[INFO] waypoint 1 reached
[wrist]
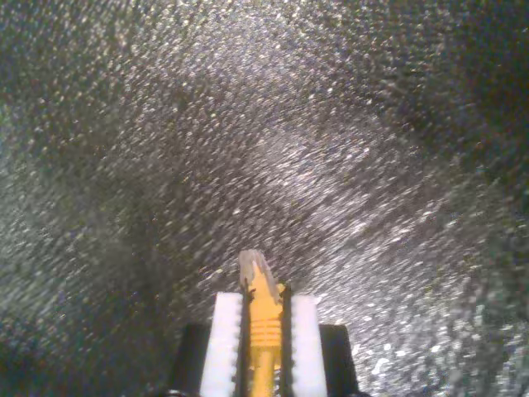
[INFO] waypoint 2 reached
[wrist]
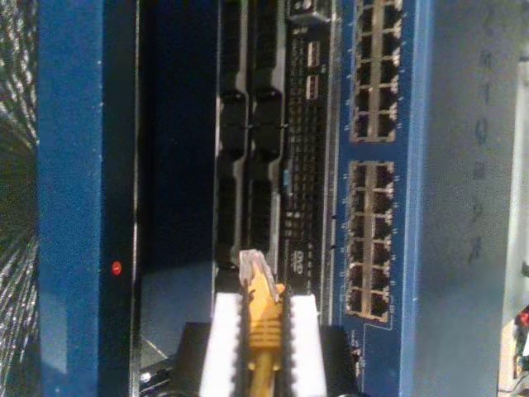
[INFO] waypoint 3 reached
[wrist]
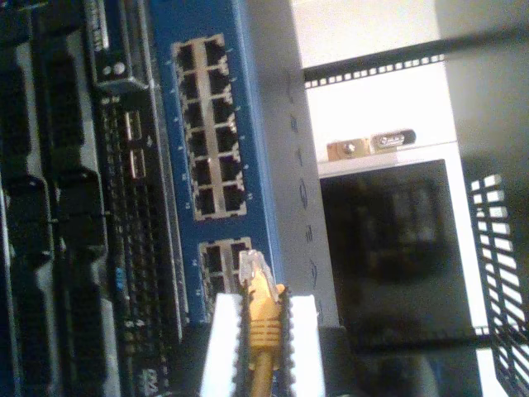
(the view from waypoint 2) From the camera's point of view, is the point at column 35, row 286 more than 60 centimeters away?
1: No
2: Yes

1

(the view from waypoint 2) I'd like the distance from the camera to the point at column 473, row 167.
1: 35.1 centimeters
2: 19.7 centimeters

1

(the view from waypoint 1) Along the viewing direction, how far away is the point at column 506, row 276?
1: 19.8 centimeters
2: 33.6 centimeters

2

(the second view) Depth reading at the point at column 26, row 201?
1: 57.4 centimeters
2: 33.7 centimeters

2

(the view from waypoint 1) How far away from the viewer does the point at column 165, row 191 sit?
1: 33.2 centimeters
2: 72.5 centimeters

1

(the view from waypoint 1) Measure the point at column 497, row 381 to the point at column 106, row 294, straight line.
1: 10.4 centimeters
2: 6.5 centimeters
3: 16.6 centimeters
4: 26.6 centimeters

4

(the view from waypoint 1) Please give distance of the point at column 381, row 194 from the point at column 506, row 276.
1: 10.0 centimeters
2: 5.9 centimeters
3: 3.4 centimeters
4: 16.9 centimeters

1

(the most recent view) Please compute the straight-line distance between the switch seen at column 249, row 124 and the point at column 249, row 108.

0.8 centimeters

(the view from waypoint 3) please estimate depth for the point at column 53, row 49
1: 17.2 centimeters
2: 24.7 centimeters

2

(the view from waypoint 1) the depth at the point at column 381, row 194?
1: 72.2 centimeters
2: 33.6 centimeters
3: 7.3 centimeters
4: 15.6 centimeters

2

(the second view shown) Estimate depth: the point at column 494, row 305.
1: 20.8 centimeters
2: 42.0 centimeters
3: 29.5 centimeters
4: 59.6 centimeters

2

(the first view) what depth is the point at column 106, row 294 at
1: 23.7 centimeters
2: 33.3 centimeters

2

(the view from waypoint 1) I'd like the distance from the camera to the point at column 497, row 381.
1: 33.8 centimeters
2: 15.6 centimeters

1

